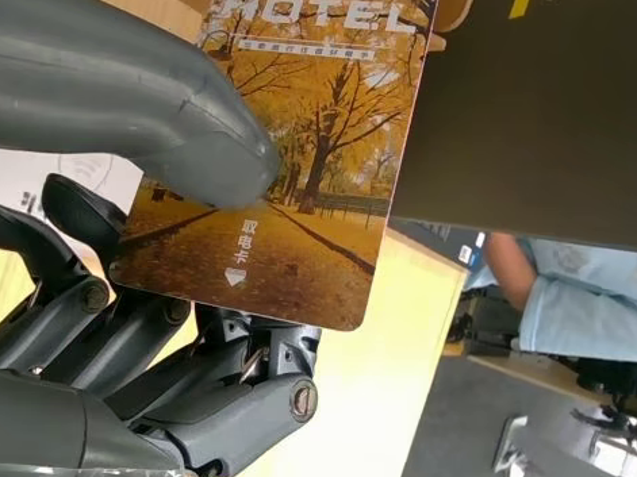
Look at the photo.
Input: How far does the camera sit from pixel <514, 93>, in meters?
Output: Close to 0.377m.
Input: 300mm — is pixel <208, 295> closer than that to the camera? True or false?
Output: true
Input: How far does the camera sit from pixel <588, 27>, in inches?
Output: About 13.8in from the camera.
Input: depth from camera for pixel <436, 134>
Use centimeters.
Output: 42.6cm from the camera.
